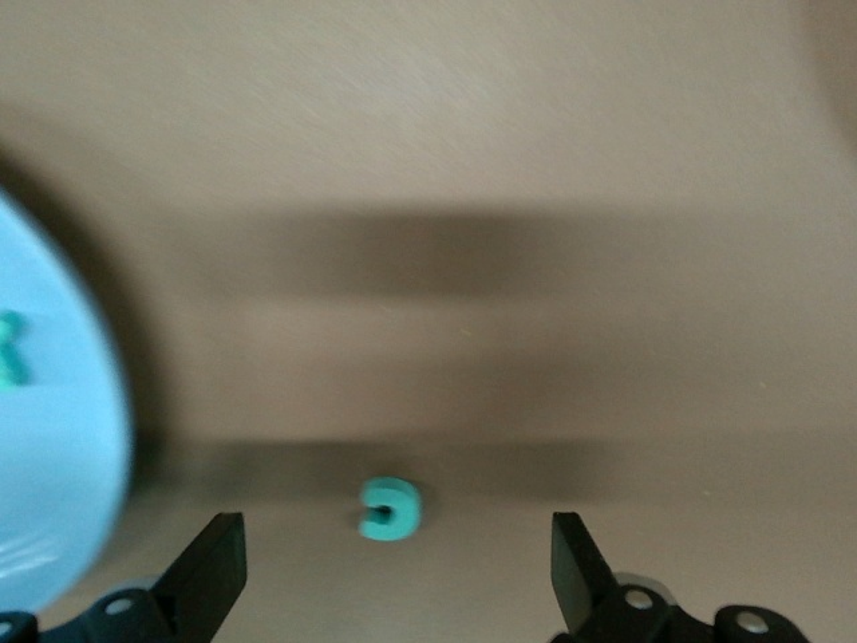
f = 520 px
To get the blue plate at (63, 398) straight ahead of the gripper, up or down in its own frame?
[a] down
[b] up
b
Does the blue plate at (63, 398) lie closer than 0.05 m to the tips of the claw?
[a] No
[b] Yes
a
